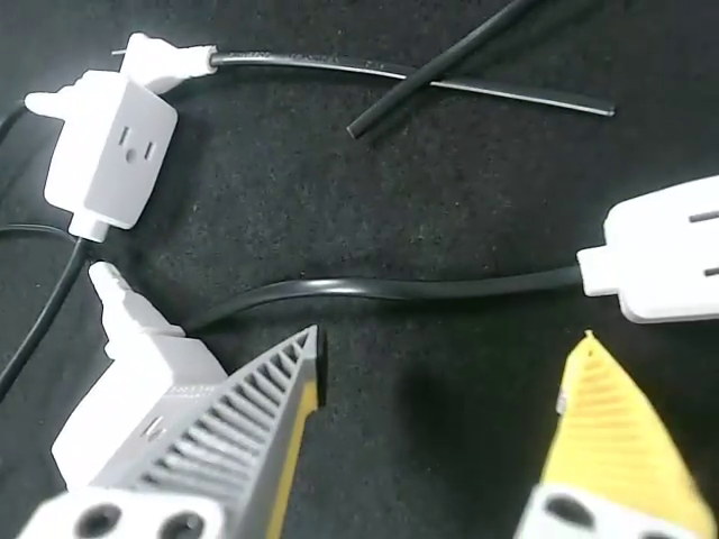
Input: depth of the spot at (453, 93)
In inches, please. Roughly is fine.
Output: Its depth is about 6 inches.
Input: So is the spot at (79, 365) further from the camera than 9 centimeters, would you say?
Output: yes
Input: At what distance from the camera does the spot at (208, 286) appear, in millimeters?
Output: I'd estimate 181 millimeters.
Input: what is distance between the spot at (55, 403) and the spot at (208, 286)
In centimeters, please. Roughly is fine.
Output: My estimate is 8 centimeters.
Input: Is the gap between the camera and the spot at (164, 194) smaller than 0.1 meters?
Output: no
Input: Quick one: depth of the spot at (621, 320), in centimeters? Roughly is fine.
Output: Depth: 13 centimeters.
